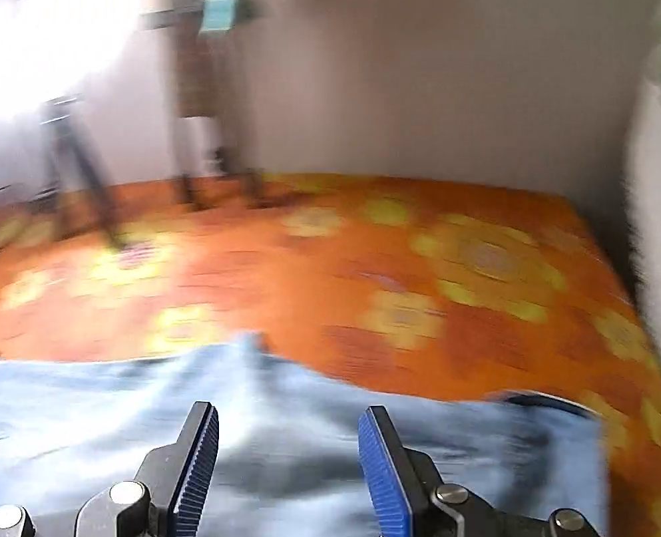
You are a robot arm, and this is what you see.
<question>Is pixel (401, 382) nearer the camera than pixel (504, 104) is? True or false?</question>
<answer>True</answer>
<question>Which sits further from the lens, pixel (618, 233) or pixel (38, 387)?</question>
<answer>Pixel (618, 233)</answer>
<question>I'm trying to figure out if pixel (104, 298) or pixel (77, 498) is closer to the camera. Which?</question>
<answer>Pixel (77, 498)</answer>
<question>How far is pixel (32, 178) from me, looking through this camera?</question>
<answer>53.1 centimetres</answer>
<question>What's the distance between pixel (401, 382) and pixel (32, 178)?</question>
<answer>63.1 centimetres</answer>
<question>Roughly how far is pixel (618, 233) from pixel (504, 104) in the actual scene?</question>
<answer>31.7 centimetres</answer>
